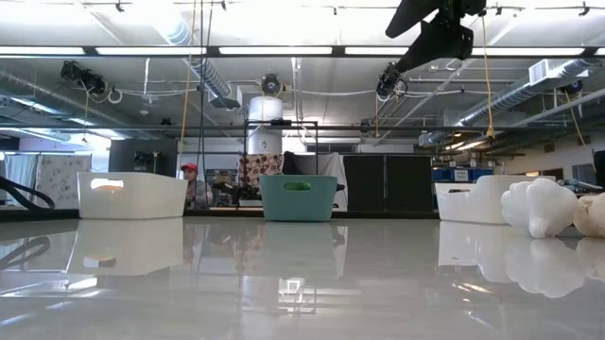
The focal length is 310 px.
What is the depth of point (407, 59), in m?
0.363
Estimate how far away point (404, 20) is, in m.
0.300
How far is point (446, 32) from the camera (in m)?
0.364
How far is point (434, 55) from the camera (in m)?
0.355
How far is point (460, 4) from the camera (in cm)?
32.8
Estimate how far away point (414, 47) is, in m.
0.366
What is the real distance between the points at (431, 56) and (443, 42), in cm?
2.2
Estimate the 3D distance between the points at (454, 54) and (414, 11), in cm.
10.4
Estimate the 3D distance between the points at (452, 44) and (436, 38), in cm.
2.1
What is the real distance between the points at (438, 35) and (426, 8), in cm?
8.3
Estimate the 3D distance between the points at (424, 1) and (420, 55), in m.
0.077
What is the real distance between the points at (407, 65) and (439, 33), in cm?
5.5
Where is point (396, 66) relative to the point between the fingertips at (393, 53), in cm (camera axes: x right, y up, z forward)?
1.1, -0.5, 2.7
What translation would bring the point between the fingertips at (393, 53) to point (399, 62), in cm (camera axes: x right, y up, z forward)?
1.5, -0.1, 2.7
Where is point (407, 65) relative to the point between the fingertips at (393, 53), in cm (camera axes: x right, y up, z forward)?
2.3, -0.6, 2.2
